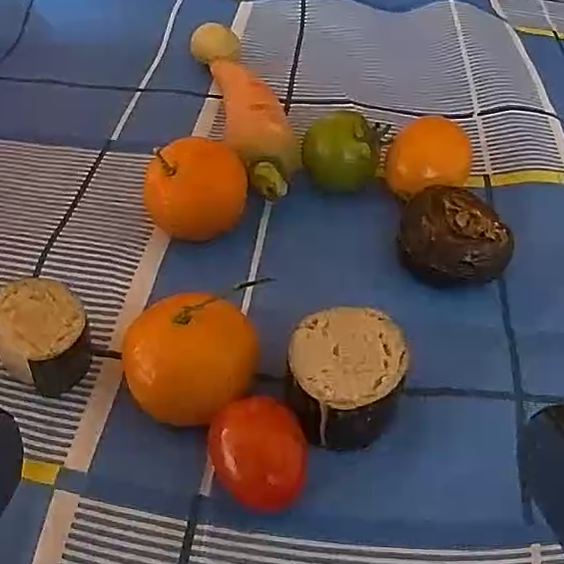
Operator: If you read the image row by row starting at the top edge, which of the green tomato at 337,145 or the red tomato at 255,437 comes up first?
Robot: the green tomato
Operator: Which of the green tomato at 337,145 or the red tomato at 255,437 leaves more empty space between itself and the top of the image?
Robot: the red tomato
